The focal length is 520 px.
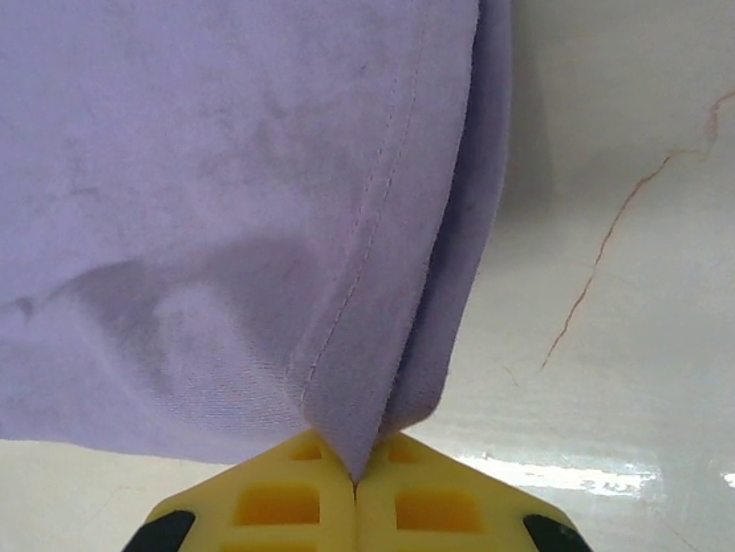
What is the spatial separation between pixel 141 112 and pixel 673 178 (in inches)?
7.08

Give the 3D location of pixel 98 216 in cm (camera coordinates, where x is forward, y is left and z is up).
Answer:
(21.1, 11.1, 2.4)

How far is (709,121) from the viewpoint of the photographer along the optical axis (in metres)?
0.14

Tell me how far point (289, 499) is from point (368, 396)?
21 millimetres

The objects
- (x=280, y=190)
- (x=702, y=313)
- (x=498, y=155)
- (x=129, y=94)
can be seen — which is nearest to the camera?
(x=498, y=155)

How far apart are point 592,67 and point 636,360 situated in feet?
0.28

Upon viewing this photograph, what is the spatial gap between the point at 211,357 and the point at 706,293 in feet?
0.48

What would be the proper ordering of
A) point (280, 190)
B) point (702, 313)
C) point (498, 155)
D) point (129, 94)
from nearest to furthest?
point (498, 155)
point (702, 313)
point (280, 190)
point (129, 94)

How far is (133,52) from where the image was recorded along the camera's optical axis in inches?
7.43

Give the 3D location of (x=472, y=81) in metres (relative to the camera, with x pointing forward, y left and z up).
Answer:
(0.131, -0.026, 0.049)

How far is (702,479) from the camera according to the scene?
0.15 m

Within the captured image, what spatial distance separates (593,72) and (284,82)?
92 mm

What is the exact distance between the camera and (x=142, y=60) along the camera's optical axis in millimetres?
188

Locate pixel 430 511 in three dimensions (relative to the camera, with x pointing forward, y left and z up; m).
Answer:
(0.073, -0.009, -0.033)

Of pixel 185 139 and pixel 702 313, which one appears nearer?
pixel 702 313

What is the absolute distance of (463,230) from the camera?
11.2 cm

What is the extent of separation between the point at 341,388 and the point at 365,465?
14 mm

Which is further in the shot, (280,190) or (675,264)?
(280,190)

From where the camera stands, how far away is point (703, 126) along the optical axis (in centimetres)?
13.8

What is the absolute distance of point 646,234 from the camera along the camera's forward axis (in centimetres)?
14.8

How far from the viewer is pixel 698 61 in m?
0.14

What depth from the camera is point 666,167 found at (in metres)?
0.14

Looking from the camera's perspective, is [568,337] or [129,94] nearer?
[568,337]
